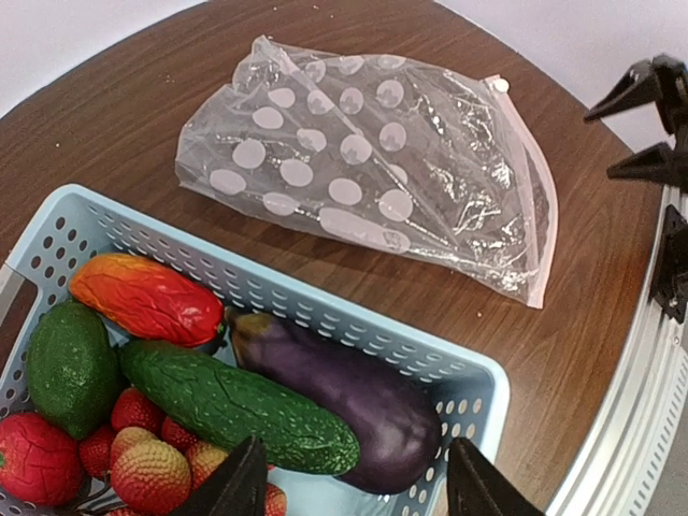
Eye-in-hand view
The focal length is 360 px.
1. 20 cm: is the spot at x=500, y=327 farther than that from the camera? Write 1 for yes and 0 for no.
1
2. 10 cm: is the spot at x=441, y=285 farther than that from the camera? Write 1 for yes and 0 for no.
1
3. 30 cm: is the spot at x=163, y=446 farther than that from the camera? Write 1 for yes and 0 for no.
0
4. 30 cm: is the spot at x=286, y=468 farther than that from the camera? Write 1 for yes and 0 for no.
0
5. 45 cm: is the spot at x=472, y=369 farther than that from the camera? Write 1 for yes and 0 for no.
0
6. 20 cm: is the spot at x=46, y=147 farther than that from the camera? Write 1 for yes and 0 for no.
1
